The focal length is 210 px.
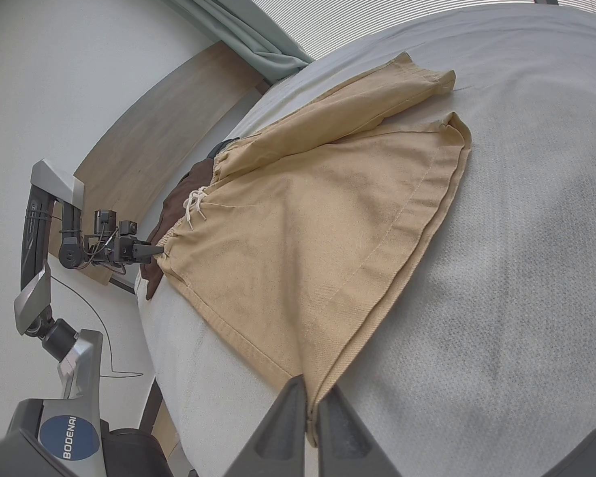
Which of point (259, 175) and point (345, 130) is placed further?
point (259, 175)

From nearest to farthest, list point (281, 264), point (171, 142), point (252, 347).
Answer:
point (252, 347), point (281, 264), point (171, 142)

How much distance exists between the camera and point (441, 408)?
2.40 inches

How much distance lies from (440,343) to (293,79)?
1232 mm

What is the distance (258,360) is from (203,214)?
0.880ft

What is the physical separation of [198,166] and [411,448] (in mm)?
734

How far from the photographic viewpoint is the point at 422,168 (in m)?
0.135

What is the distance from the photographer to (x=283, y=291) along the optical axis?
158mm

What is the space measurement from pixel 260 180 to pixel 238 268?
0.426ft

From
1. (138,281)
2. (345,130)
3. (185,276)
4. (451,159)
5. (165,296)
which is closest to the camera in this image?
(451,159)

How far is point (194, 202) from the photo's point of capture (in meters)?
0.369

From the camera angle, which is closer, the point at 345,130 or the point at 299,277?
the point at 299,277

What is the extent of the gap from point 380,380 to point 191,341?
22.6cm

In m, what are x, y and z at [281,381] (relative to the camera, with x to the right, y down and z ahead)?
(-0.012, 0.091, 0.116)

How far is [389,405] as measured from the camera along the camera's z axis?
0.076m

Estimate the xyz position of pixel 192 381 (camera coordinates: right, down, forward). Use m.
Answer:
(-0.117, 0.150, 0.182)

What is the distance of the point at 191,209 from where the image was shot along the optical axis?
1.193 ft

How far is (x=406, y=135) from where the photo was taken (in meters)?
0.167

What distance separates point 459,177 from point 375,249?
7.5cm

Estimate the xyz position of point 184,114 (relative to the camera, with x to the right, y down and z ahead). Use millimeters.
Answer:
(-586, -654, 949)

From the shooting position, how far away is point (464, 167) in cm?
11.4

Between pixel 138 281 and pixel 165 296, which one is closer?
pixel 165 296

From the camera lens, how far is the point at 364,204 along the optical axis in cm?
15.0
